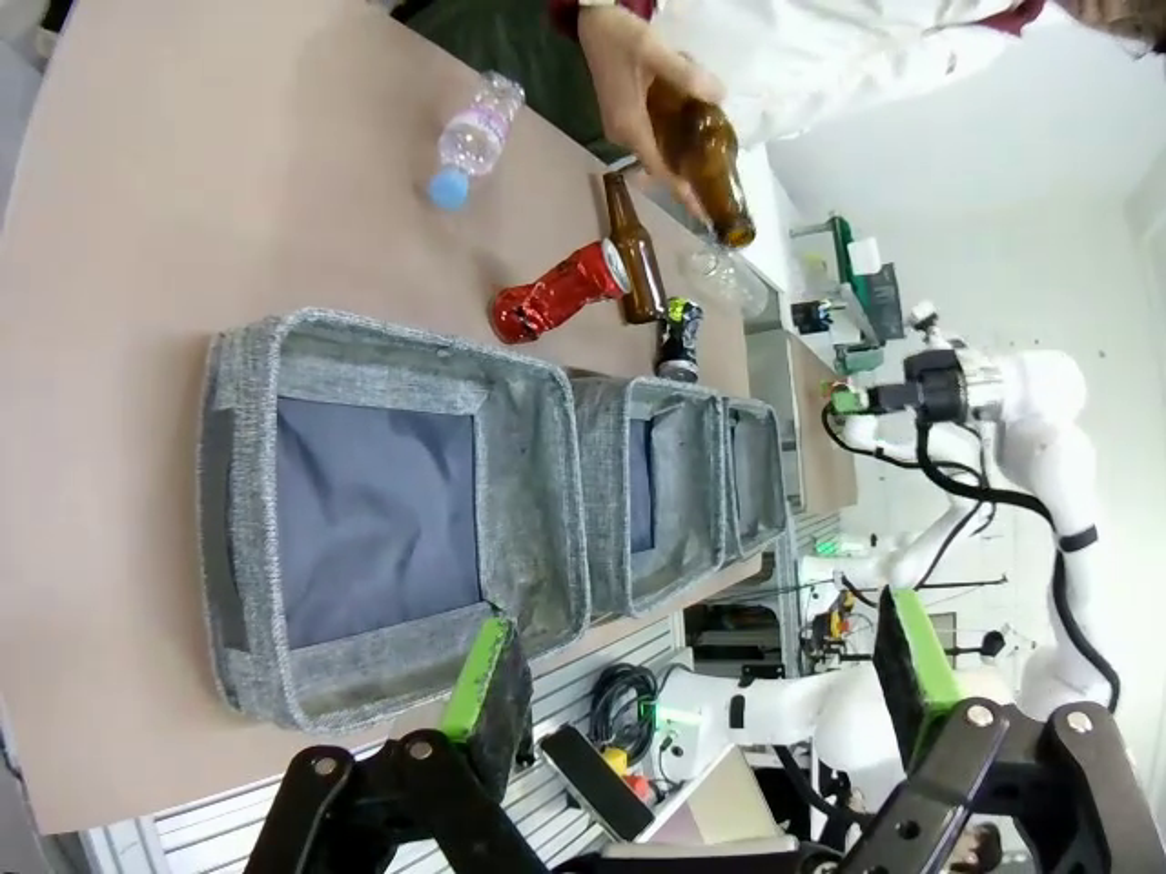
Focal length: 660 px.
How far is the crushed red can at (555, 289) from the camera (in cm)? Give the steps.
Physical size ≈ 4.5 cm
Endpoints: (546, 271), (569, 317)
Apparent size = √((569 − 546)² + (317 − 271)²) = 51 px
Depth = focal length × physical size / apparent size = 660 × 4.5 / 51 = 58.2 cm
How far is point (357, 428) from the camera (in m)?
0.437
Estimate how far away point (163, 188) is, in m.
0.318
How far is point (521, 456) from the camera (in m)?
0.555
